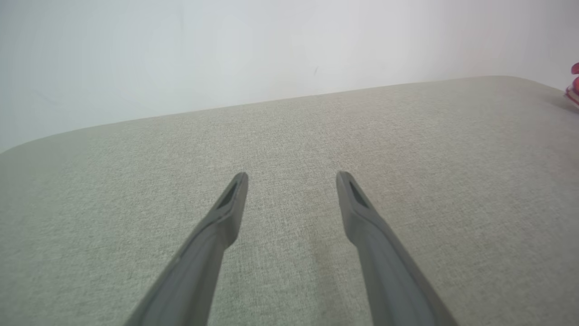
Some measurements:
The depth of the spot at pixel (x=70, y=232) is 0.166 metres.
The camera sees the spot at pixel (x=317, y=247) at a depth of 0.150 metres.
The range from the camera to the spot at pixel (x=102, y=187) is 0.203 metres.
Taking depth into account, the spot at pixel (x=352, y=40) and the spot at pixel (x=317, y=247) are 0.536 metres apart.
